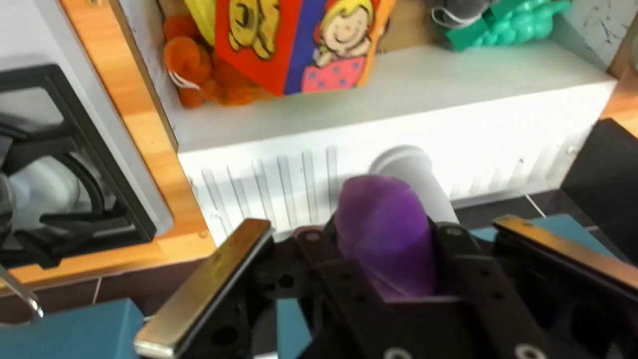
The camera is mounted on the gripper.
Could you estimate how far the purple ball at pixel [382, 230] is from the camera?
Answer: 131 mm
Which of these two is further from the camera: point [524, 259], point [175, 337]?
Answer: point [524, 259]
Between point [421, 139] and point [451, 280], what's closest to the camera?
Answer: point [451, 280]
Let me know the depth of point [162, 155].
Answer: 239 mm
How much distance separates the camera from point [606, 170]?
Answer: 290 mm
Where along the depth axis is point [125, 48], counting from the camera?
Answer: 193 mm
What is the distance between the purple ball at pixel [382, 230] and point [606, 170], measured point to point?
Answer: 261 mm
